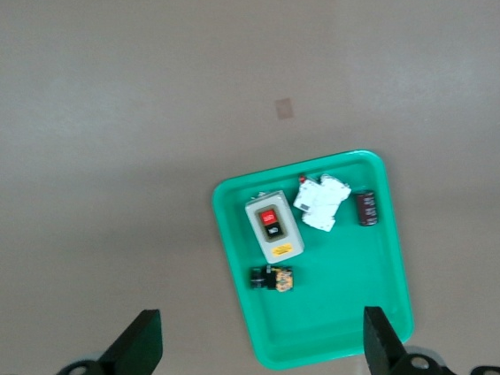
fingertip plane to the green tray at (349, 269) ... 39.1 cm
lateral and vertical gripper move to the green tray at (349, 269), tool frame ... right by 11.3 cm, down by 11.1 cm
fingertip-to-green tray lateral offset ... right by 11.3 cm
